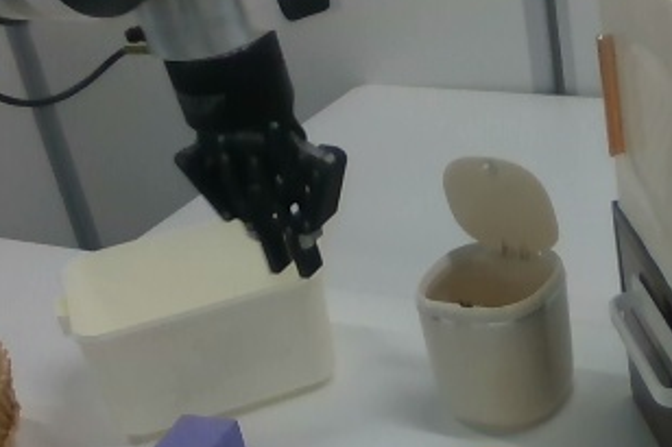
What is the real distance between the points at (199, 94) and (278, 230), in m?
0.137
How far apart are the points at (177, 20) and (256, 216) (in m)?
0.166
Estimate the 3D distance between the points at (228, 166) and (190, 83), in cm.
7.4
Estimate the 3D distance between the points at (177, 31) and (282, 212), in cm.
14.9
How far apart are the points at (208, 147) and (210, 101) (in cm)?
6.9
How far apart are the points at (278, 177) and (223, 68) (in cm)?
8.9
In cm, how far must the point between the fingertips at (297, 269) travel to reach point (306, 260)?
2.3
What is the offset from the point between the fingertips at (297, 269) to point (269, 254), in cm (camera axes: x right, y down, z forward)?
-1.8, -1.0, -1.2
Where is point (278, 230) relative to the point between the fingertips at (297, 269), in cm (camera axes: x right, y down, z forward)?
-1.3, -2.8, -0.7
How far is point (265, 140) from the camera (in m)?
0.882
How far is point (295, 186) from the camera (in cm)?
91.7
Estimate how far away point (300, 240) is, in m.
0.934
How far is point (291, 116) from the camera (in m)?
0.878
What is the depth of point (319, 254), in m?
0.948
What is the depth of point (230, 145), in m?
0.899
